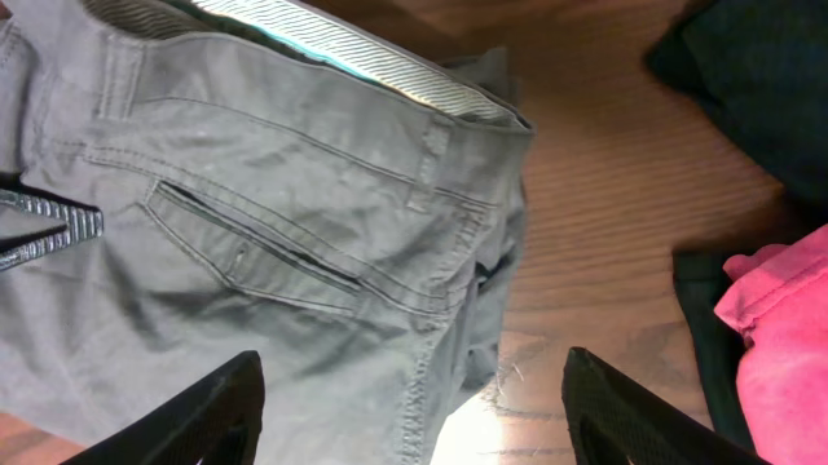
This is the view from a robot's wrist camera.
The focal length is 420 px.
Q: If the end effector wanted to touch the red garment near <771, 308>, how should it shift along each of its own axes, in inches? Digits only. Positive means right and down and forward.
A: 6.8, 1.8, 3.8
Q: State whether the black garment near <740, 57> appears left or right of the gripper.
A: right
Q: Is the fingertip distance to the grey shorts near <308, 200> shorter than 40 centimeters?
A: Yes
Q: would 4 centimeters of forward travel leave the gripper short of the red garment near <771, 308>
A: Yes
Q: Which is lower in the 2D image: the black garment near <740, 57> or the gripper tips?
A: The gripper tips
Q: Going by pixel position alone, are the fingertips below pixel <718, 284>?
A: Yes
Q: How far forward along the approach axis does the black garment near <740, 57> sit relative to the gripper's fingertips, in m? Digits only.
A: 0.157
